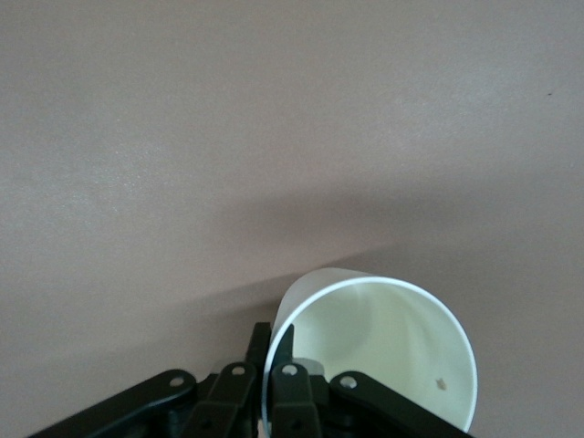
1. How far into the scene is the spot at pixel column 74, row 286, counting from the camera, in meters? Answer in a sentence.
Seen from the camera, the spot at pixel column 74, row 286 lies at a depth of 0.200 meters.
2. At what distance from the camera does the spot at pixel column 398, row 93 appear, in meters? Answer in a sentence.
From where the picture was taken, the spot at pixel column 398, row 93 is about 0.218 meters away.
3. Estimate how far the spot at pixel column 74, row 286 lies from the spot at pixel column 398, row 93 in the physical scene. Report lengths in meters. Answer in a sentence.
In the real scene, the spot at pixel column 398, row 93 and the spot at pixel column 74, row 286 are separated by 0.223 meters, point to point.
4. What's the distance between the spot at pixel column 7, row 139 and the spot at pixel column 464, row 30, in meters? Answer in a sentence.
The Euclidean distance from the spot at pixel column 7, row 139 to the spot at pixel column 464, row 30 measures 0.276 meters.
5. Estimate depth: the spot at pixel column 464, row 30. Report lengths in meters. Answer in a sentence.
The camera sees the spot at pixel column 464, row 30 at a depth of 0.221 meters.
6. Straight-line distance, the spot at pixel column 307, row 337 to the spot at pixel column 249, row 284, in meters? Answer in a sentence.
The segment joining the spot at pixel column 307, row 337 and the spot at pixel column 249, row 284 has a length of 0.047 meters.
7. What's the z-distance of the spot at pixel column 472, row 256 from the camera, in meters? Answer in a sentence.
From the lens, the spot at pixel column 472, row 256 is about 0.231 meters away.
